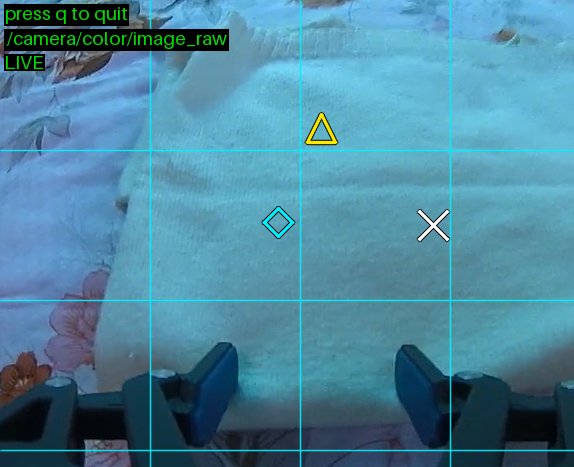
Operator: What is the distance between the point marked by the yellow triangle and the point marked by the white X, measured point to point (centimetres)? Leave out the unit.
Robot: 9.0
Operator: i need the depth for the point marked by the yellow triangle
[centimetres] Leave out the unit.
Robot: 26.1
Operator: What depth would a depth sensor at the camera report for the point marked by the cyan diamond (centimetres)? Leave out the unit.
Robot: 21.2
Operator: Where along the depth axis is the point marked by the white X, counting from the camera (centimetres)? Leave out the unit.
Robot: 20.6
